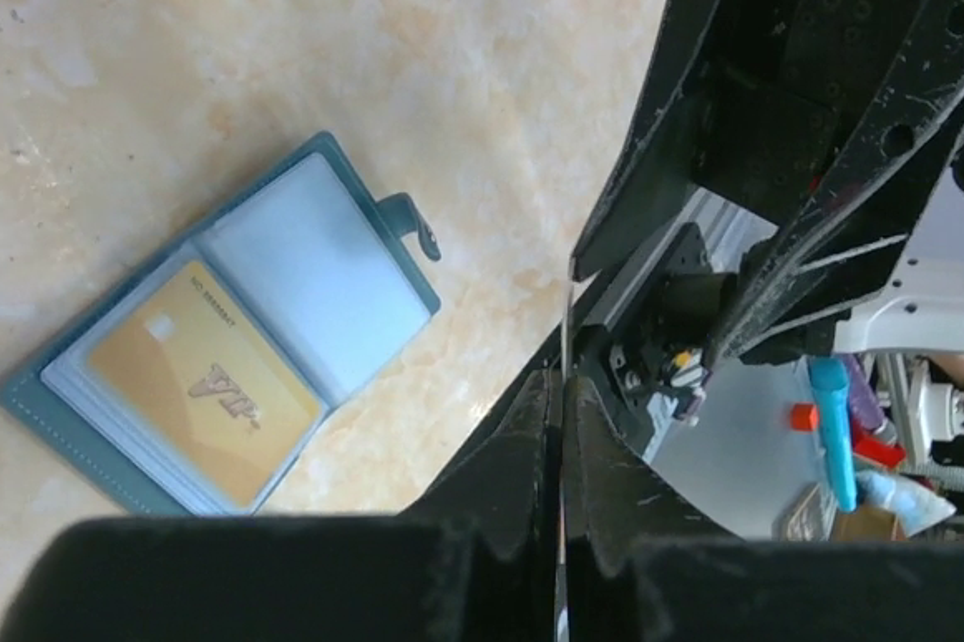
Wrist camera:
<question>What's the real length of the card holder at column 301, row 251, longest dimension, in m? Answer in JSON.</question>
<answer>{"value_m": 0.166}</answer>
<question>What's the real length of the gold credit card at column 188, row 360, longest dimension, in m? Answer in JSON.</question>
<answer>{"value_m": 0.084}</answer>
<question>For a 0.02 metres opening, is the gold credit card at column 188, row 360 narrow enough? Answer in JSON.</question>
<answer>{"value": false}</answer>
<question>To pick up the card holder at column 301, row 251, how wide is it across, in m? Answer in JSON.</question>
<answer>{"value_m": 0.097}</answer>
